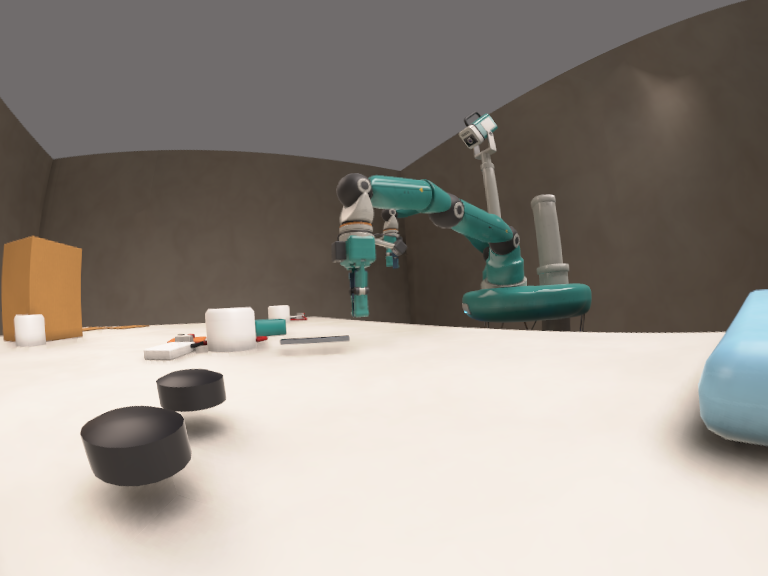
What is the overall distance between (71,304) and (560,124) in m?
3.55

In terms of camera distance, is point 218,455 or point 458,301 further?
point 458,301

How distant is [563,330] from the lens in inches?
40.51

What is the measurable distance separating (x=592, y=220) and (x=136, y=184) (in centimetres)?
482.1

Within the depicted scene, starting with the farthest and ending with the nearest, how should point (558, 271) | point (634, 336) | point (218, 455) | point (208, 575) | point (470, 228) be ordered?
point (558, 271), point (470, 228), point (634, 336), point (218, 455), point (208, 575)

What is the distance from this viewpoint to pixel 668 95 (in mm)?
1247

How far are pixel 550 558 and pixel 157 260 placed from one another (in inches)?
153.23

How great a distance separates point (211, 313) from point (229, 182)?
3.42m

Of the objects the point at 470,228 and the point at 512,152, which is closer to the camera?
the point at 470,228

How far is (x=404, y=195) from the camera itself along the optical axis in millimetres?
625

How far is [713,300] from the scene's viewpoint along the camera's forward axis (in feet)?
3.94

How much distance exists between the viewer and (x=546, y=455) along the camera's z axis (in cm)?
14.0

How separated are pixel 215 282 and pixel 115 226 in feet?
4.95

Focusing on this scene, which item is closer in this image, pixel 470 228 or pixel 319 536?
pixel 319 536

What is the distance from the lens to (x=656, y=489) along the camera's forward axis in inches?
3.03

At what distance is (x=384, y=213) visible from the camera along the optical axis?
1.26 metres

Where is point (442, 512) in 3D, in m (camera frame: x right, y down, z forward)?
(0.026, 0.099, 0.108)

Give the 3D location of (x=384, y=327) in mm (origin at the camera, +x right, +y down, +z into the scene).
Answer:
(2, 137, 1053)

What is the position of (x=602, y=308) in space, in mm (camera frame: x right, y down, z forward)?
(1769, 166, 2034)

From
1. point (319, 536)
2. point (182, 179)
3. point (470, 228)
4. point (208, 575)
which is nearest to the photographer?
point (208, 575)

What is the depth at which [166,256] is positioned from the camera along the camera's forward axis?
2915 mm

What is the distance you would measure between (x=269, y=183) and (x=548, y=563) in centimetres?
409.0

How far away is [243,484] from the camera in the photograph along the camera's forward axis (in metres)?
0.13
